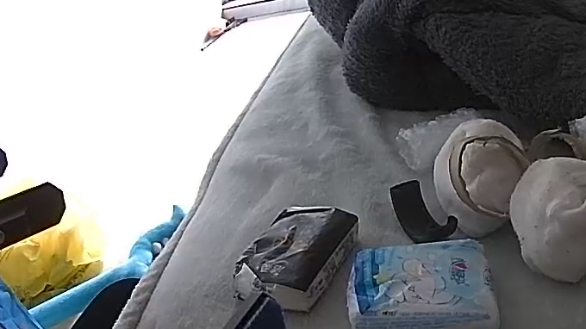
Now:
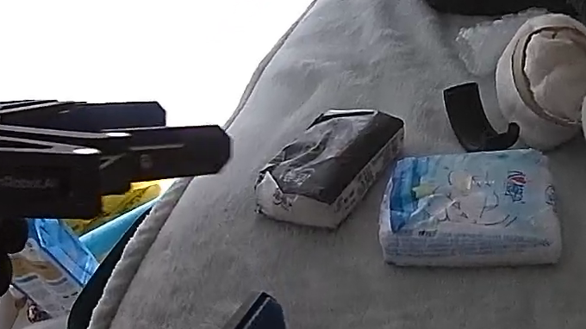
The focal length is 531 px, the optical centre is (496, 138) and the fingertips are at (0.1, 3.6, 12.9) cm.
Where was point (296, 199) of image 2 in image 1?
[274, 287]
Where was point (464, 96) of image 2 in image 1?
[408, 193]
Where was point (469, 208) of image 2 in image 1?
[422, 291]
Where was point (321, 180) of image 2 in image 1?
[295, 271]
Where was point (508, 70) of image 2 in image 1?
[445, 170]
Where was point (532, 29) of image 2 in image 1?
[465, 137]
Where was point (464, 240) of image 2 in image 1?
[420, 318]
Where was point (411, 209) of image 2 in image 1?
[374, 294]
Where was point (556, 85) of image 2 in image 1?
[487, 183]
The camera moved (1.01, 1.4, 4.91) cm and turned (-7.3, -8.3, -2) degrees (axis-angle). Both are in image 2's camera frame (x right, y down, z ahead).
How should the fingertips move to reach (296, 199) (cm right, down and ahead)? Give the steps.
Same point in image 1: (274, 287)
Lens distortion: too large to triangulate
Depth ≈ 22.7 cm
Right of the camera ≈ -9.1 cm
Down from the camera ≈ 2.8 cm
Offset = (right, down, depth) - fingertips = (-9.1, 2.8, 22.7) - (0.1, 3.6, 12.9) = (-9.2, -0.8, 9.8) cm
If I closed now, would that point be between the fingertips? no
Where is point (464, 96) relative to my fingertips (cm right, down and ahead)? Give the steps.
Same point in image 1: (408, 193)
Lens distortion: small
With the camera's turn undone = (408, 193) rotated by (7.3, 8.3, 2) degrees = (485, 123)
Parallax in y = 123 - 96 = 27 px
Pixels from centre = 123 - 138 = -15 px
Depth = (focal length · move down - pixels from centre · move ahead) / parallax = (531 · 1.4 - (-15) · 4.91) / 27 = (743.4 - (-73.65)) / 27 = 817.05 / 27 = 30.3 cm
Right of the camera = (x - centre x) · depth / focal length = (464 - 496) · 30.3 / 531 = -1.8 cm
Down from the camera = (y - centre y) · depth / focal length = (96 - 138) · 30.3 / 531 = -2.4 cm
Offset = (right, down, depth) - fingertips = (-1.8, -2.4, 30.3) - (0.1, 3.6, 12.9) = (-1.9, -6.0, 17.4) cm
If I closed now, would that point be between the fingertips? no
